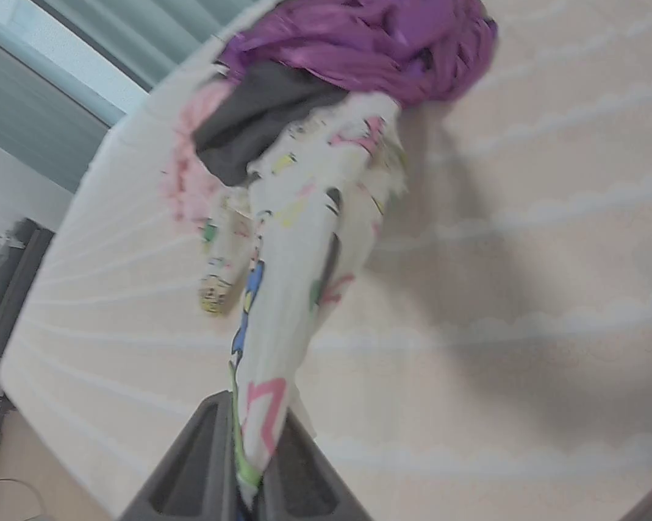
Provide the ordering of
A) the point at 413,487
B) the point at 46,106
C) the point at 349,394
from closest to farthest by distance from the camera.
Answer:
the point at 413,487 < the point at 349,394 < the point at 46,106

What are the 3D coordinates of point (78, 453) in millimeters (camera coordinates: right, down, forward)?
(-356, 318, 348)

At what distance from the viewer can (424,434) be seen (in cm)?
19.5

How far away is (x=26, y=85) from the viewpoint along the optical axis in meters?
1.25

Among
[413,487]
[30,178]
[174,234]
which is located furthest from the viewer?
[30,178]

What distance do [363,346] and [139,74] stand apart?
1.96m

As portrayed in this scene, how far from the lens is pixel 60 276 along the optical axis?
78.4 centimetres

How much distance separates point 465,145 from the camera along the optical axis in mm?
274

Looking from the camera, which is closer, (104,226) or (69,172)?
(104,226)

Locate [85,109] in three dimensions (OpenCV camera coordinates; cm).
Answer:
(-153.8, -100.1, 151.7)

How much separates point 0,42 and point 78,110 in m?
0.71

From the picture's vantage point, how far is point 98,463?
1.042 feet

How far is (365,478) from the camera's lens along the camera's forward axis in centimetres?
19.8

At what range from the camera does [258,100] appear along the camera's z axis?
253 millimetres

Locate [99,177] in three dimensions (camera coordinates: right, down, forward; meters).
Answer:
(-0.904, -0.334, 1.026)

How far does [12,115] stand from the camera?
1.43 m

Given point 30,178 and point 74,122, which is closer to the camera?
point 74,122

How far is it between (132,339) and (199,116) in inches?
13.23

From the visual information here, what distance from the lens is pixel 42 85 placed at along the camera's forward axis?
127.8cm

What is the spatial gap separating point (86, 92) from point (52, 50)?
1.176ft

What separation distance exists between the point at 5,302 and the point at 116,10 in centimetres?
230.7

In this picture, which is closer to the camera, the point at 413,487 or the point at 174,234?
the point at 413,487

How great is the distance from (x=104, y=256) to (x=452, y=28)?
2.509 ft
